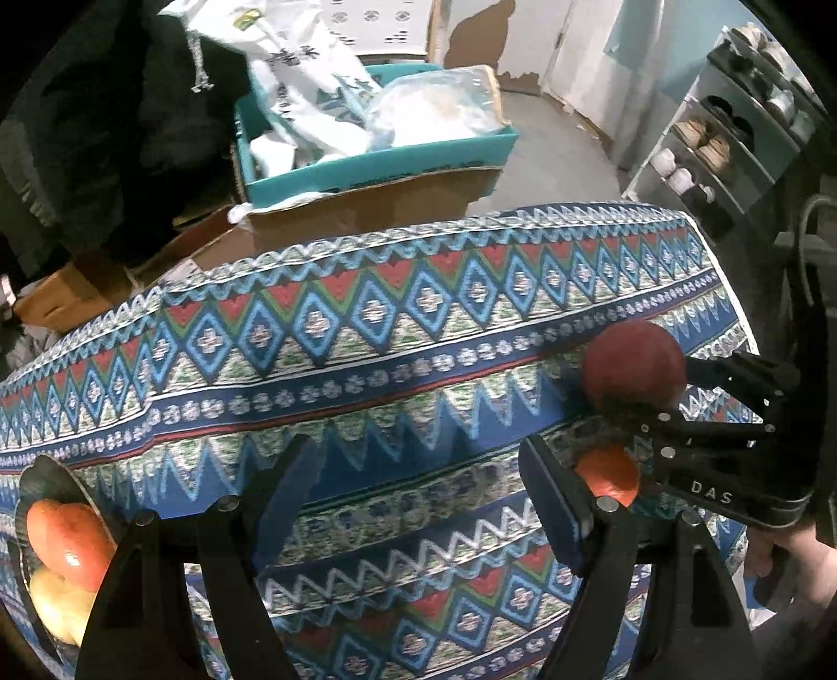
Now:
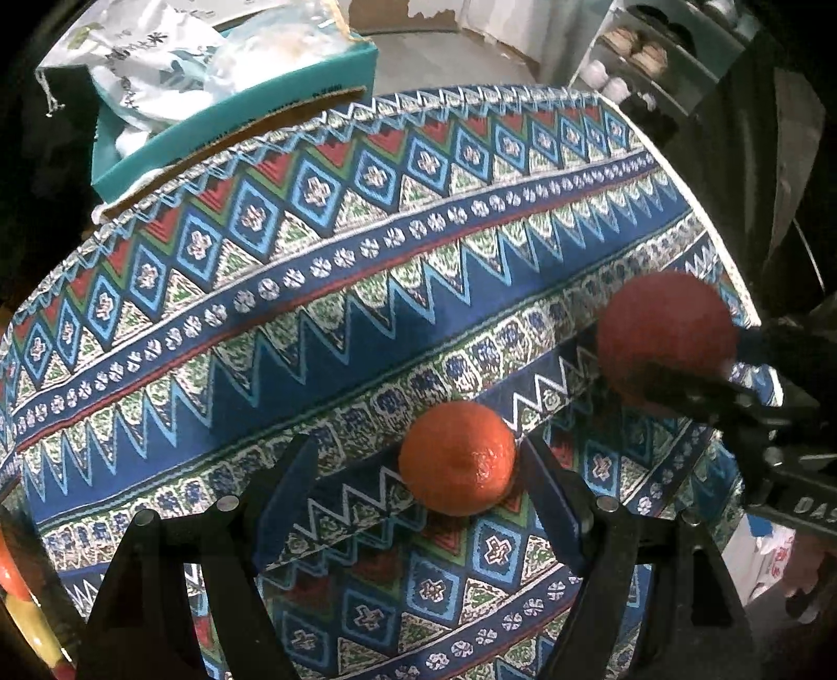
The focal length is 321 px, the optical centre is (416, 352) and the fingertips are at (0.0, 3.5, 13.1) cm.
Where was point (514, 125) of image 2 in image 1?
[632, 246]
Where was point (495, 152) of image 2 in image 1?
[620, 268]
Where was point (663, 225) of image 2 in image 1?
[717, 333]
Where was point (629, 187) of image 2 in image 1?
[698, 301]
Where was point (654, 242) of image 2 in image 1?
[709, 346]
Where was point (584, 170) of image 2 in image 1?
[670, 287]
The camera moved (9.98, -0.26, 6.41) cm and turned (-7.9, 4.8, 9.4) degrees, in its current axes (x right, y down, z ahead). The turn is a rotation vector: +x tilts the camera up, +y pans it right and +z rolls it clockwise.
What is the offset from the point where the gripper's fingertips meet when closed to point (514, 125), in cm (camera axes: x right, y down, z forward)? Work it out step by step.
In image 1: (632, 246)
Lens distortion: too large to triangulate
Depth by eye ≈ 19.2 cm
Right of the camera ≈ 7.5 cm
Down from the camera ≈ -17.3 cm
From the fingertips = (right, down, depth) - fingertips = (7.5, -17.3, 19.2) - (0.0, 3.5, 13.1) = (7.5, -20.8, 6.1) cm
If I closed now, would that point be between the fingertips? no
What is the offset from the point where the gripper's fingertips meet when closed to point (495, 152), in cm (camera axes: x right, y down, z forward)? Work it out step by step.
In image 1: (620, 268)
Lens distortion: too large to triangulate
Depth by eye ≈ 18.8 cm
Right of the camera ≈ 5.5 cm
Down from the camera ≈ -14.0 cm
From the fingertips = (right, down, depth) - fingertips = (5.5, -14.0, 18.8) - (0.0, 3.5, 13.1) = (5.5, -17.5, 5.7) cm
If I closed now, would that point be between the fingertips? no
